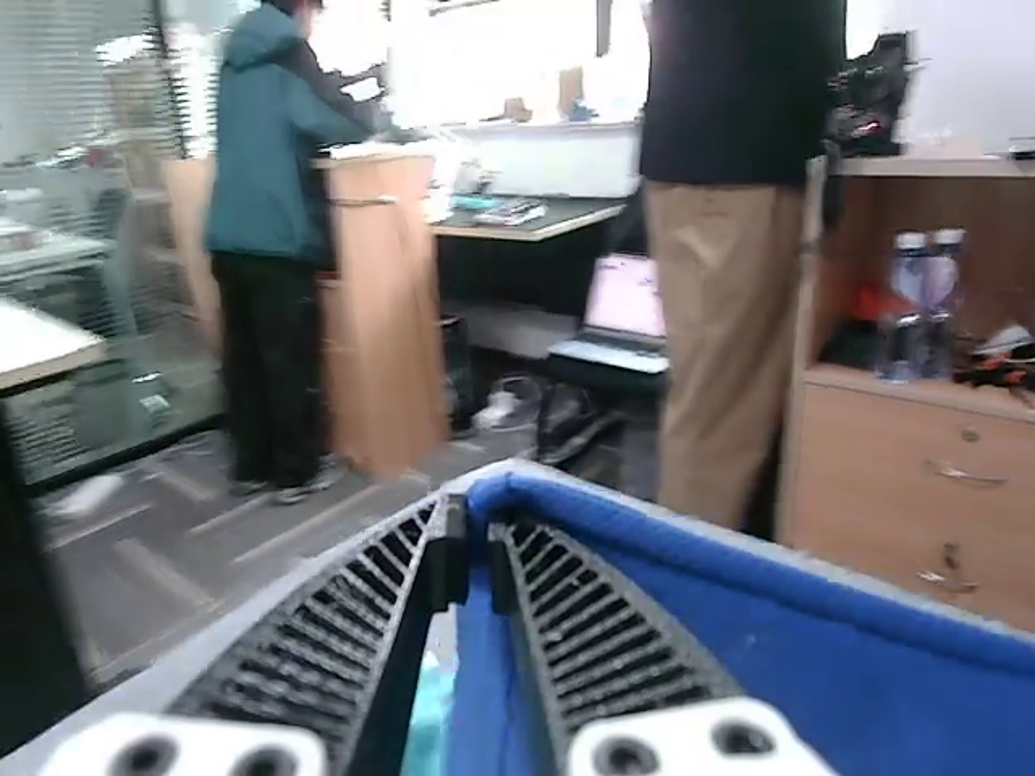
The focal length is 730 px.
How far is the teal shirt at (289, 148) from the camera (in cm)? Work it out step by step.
True span ≈ 53.9 cm
Endpoints: (277, 256), (302, 33)
Apparent span = √((302 − 277)² + (256 − 33)²) = 224 px
Depth = focal length × true span ÷ apparent span = 730 × 53.9 ÷ 224 = 175.7 cm
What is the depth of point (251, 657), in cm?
8.8
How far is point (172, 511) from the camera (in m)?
2.07
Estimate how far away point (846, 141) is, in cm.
112.3
